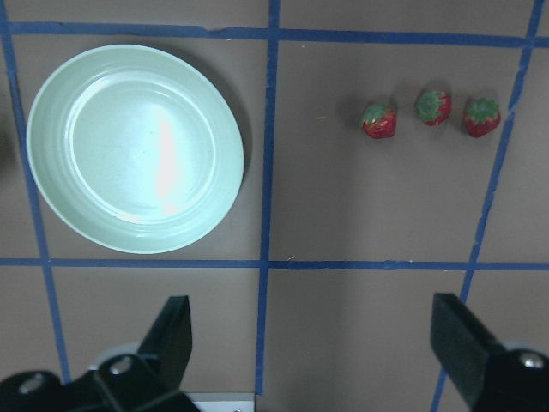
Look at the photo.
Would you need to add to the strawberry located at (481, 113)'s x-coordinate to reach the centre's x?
No

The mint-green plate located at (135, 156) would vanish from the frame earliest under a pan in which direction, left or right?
Right

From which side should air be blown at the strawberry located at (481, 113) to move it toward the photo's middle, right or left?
Right

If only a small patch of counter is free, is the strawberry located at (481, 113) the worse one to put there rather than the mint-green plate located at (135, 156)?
No

